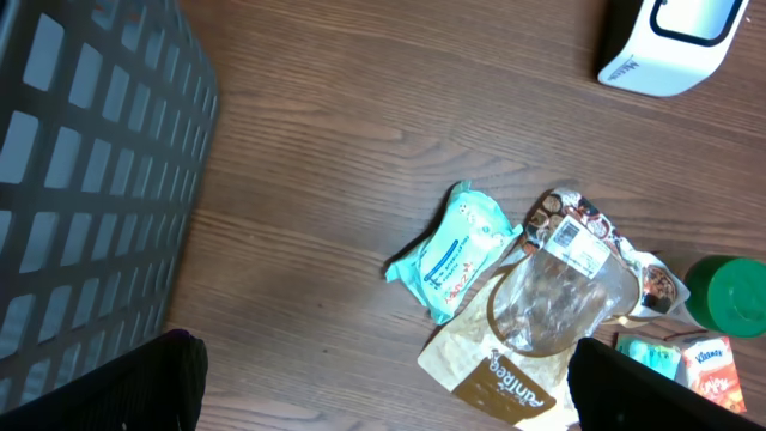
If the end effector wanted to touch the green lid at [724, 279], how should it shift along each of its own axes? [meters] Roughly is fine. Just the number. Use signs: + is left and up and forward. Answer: -0.28, -0.11, 0.19
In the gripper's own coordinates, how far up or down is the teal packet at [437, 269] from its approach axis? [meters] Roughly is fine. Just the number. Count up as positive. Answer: -0.13
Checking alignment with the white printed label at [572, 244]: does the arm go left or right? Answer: right
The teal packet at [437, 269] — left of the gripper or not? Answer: no
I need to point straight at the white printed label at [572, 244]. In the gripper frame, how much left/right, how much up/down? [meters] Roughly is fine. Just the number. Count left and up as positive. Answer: -0.17, -0.11
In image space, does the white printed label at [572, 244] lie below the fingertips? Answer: no
